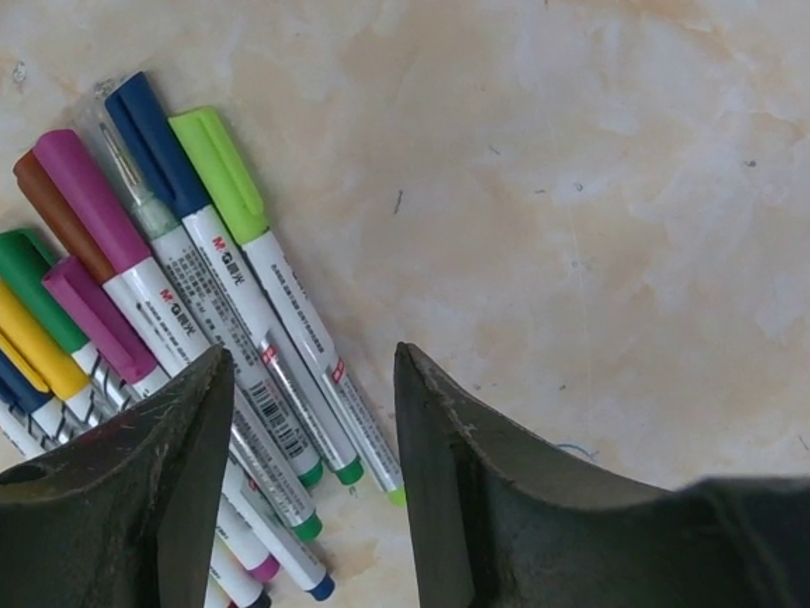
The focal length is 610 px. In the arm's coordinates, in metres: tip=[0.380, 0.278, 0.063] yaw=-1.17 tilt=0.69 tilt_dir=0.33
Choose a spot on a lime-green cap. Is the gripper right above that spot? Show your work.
Lime-green cap: at (216, 159)
Where the gripper would land: (309, 323)
Gap right in the image ≈ -0.025 m
Gap up in the image ≈ 0.048 m
Image right, in the arm's axes = (cos(yaw), sin(yaw)) = (cos(-1.17), sin(-1.17)) = (0.390, -0.921)
Image up, in the arm's axes = (-sin(yaw), cos(yaw)) = (0.921, 0.390)
Move = gap right × image right + gap up × image up = -0.025 × (0.390, -0.921) + 0.048 × (0.921, 0.390) = (0.034, 0.042) m
New position = tip + move = (0.380, 0.278) + (0.034, 0.042) = (0.414, 0.320) m
Distance to move = √(0.034² + 0.042²) = 0.054 m
Lined up (within 0.02 m)? 0.054 ≥ 0.02, so no
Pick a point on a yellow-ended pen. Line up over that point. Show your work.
Yellow-ended pen: at (51, 369)
Where the gripper would land: (309, 323)
Gap right in the image ≈ -0.077 m
Gap up in the image ≈ -0.014 m
Image right, in the arm's axes = (cos(yaw), sin(yaw)) = (cos(-1.17), sin(-1.17)) = (0.390, -0.921)
Image up, in the arm's axes = (-sin(yaw), cos(yaw)) = (0.921, 0.390)
Move = gap right × image right + gap up × image up = -0.077 × (0.390, -0.921) + (-0.014) × (0.921, 0.390) = (-0.043, 0.065) m
New position = tip + move = (0.380, 0.278) + (-0.043, 0.065) = (0.337, 0.343) m
Distance to move = √((-0.043)² + 0.065²) = 0.078 m
Lined up before moving (within 0.02 m)? 0.078 ≥ 0.02, so no
